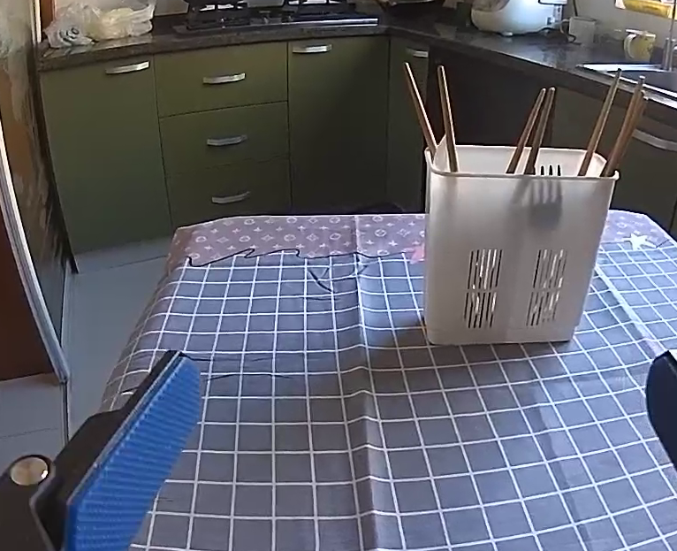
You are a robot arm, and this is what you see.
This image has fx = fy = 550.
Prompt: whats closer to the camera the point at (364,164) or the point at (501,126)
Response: The point at (501,126).

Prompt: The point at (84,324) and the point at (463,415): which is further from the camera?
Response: The point at (84,324).

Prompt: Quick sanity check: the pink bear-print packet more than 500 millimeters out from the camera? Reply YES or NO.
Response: Not visible.

